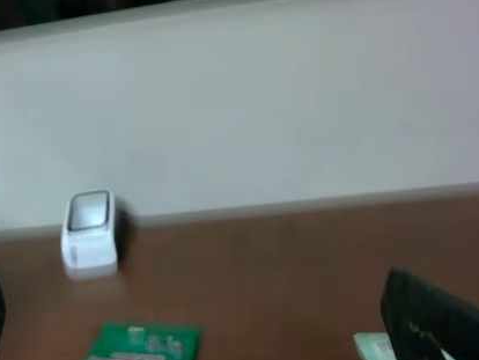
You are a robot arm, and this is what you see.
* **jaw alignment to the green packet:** left by 6 centimetres, down by 32 centimetres
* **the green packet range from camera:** 46 centimetres
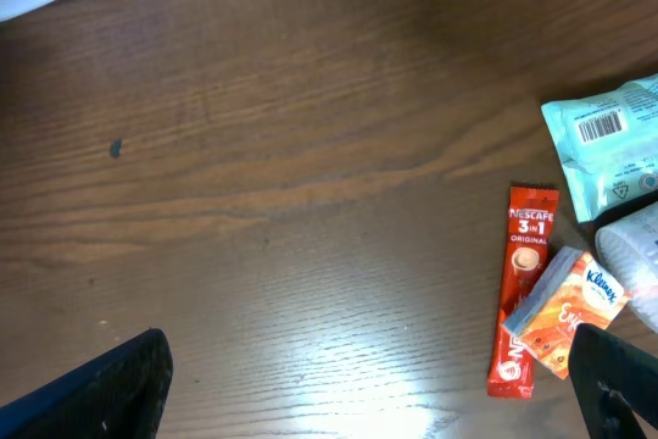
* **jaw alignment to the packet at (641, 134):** right by 18 centimetres, up by 1 centimetre
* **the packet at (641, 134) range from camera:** 25 centimetres
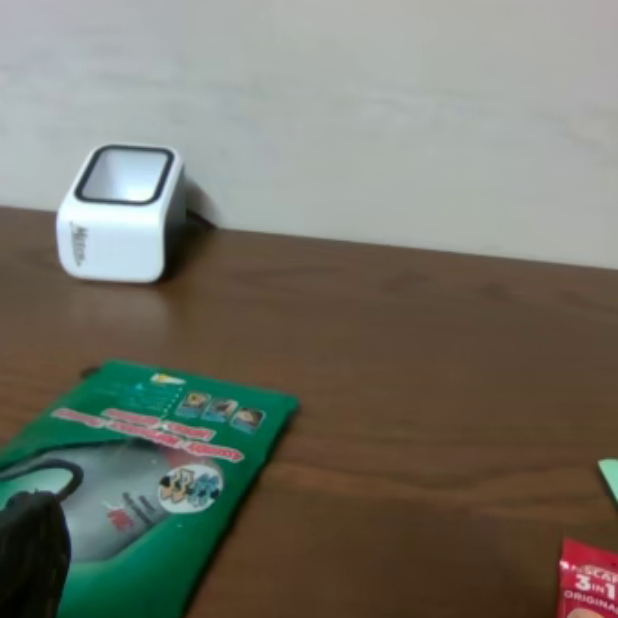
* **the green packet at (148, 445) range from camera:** 32 centimetres
